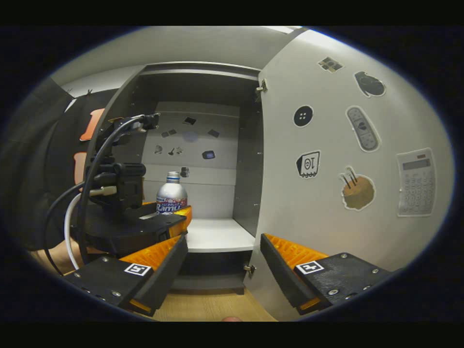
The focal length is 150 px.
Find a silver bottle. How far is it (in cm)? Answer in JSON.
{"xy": [172, 192], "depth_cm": 30.9}
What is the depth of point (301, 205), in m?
0.19
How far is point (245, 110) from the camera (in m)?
0.52
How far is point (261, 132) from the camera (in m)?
0.37
